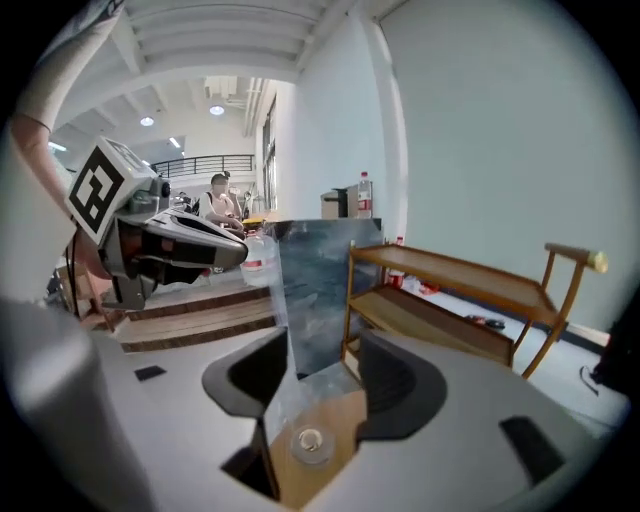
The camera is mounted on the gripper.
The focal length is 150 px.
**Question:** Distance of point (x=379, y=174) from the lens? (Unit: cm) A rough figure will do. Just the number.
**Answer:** 74

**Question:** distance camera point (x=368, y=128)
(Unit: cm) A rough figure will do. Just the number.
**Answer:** 72

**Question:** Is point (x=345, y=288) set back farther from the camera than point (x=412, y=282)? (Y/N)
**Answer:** N

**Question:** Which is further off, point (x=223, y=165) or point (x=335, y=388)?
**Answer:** point (x=223, y=165)

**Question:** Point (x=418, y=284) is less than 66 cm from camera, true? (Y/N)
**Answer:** N

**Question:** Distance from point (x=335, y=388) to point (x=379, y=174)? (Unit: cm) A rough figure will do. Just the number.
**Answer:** 122

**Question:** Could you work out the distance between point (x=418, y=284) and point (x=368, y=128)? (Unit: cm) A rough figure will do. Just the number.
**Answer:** 100

